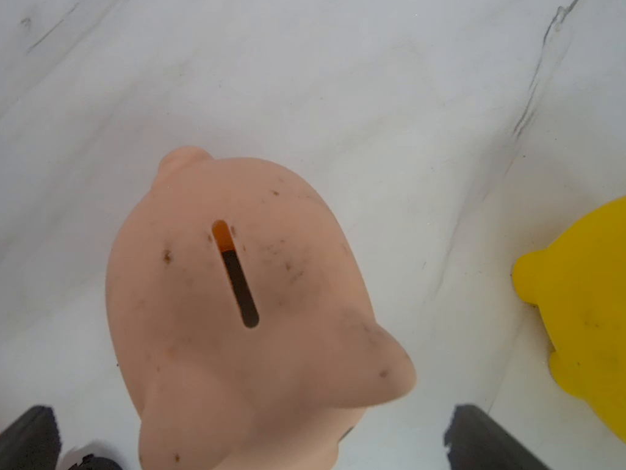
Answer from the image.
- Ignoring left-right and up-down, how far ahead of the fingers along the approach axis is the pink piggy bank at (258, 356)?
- The pink piggy bank at (258, 356): 2.2 cm.
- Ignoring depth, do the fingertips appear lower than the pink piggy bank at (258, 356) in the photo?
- Yes.
